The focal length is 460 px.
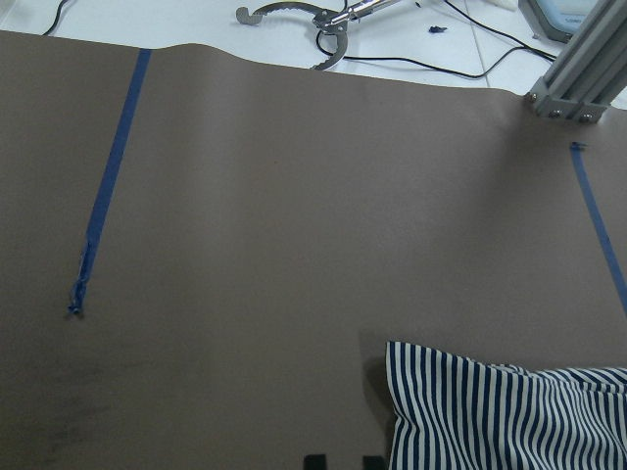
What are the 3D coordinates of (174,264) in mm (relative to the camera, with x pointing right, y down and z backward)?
(-95, 19, -311)

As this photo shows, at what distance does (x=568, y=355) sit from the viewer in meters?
0.324

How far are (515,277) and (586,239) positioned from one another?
83 mm

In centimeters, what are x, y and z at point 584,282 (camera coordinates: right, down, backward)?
(21.2, 3.5, -35.7)

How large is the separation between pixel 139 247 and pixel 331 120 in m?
0.195

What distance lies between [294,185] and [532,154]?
228mm

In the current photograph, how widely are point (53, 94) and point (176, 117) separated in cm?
10.0

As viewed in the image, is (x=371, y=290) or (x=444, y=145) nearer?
(x=371, y=290)

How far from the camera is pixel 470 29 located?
691mm

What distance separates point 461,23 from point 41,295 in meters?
0.676

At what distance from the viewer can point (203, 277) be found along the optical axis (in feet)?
1.016

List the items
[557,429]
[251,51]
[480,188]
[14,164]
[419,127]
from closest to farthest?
[557,429], [14,164], [480,188], [419,127], [251,51]

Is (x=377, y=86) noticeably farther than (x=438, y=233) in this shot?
Yes

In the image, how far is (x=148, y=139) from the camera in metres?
0.360

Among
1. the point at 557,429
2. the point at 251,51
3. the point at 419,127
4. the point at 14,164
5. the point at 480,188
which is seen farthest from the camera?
the point at 251,51

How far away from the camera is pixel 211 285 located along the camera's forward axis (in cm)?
30.8

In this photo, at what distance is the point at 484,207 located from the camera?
38.0cm

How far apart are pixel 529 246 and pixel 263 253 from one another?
0.214 metres

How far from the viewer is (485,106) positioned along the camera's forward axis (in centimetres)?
44.2

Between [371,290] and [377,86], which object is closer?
[371,290]

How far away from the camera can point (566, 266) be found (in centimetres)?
36.2

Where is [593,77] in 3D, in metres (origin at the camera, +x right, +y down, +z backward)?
(0.247, -0.142, -0.401)

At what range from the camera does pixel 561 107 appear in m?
0.430
